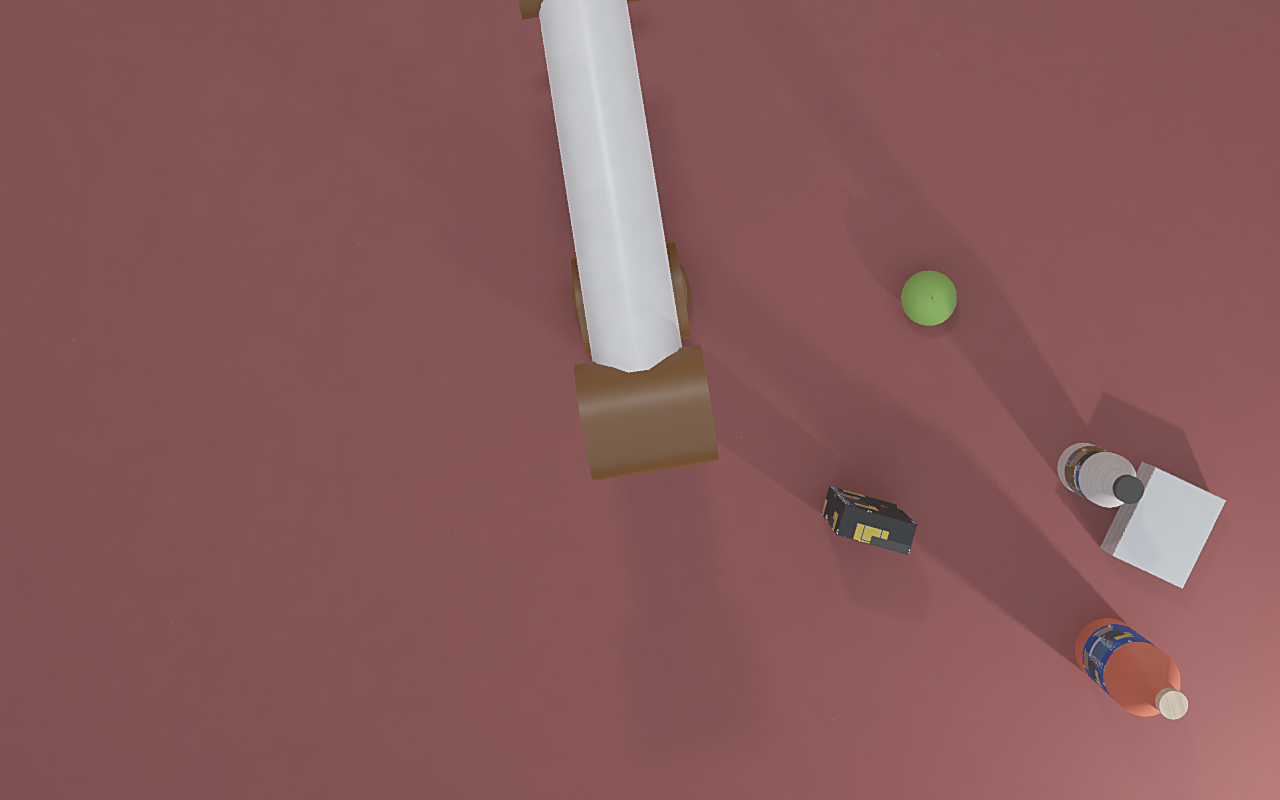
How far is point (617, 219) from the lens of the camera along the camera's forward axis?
5.849ft

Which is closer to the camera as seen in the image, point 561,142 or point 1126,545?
point 561,142

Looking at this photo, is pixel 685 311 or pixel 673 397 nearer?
pixel 673 397

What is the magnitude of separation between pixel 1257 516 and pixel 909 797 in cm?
53.1

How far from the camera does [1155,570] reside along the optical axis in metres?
2.333

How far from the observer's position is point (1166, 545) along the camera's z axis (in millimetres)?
2331

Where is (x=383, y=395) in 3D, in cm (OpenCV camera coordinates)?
(-30.2, -0.5, 238.2)

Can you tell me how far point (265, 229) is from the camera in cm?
236.9

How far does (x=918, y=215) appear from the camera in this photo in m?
2.368

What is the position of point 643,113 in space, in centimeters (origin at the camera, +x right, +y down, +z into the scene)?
(0.3, -25.9, 182.9)

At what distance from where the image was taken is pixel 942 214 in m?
2.368

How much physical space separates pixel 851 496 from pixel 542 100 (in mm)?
584

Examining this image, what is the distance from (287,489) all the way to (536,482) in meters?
0.295

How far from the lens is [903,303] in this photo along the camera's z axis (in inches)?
92.08

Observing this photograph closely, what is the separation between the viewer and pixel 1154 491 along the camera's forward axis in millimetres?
2327

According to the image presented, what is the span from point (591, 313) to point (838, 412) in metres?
0.659
